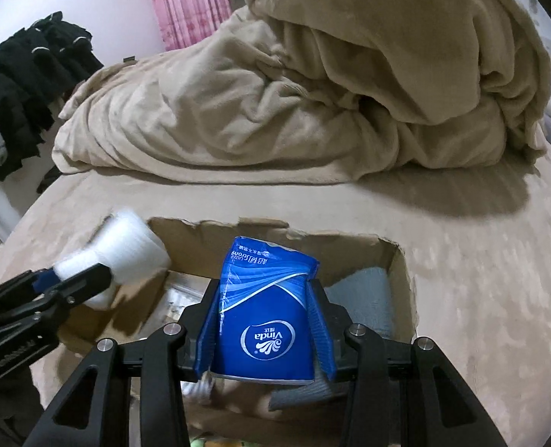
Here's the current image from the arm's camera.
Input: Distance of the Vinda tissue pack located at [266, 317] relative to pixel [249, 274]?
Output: The distance is about 2.4 centimetres.
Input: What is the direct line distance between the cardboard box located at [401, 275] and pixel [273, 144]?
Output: I'd say 21.5 centimetres.
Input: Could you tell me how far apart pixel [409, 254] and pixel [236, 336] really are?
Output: I'd say 18.4 centimetres.
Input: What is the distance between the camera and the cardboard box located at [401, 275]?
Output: Somewhere near 12.6 centimetres.
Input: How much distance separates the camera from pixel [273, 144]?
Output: Looks like 27.9 centimetres.
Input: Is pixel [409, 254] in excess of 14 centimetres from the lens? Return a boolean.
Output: True
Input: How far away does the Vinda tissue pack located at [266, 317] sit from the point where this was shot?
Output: 10.4 centimetres.
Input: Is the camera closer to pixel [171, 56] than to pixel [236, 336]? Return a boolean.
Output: False
